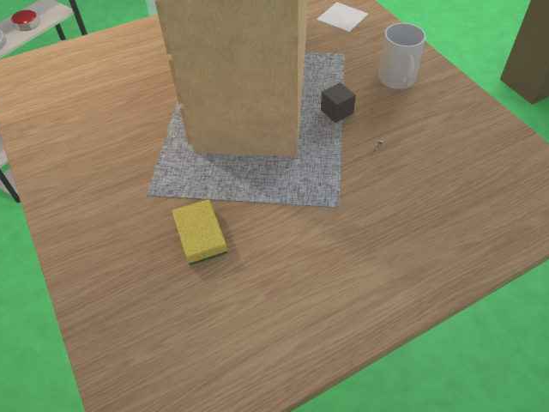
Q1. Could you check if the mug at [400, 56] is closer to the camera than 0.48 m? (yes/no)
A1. no

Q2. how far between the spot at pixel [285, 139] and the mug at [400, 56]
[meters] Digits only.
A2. 0.313

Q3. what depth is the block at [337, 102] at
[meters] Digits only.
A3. 1.005

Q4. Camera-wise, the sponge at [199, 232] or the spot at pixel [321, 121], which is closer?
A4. sponge at [199, 232]

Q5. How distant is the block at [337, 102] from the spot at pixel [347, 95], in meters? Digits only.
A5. 0.030

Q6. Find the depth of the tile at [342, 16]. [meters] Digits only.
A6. 1.273

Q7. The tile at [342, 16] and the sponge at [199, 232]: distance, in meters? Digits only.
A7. 0.727

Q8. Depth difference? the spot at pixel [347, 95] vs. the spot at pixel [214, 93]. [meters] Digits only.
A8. 0.137

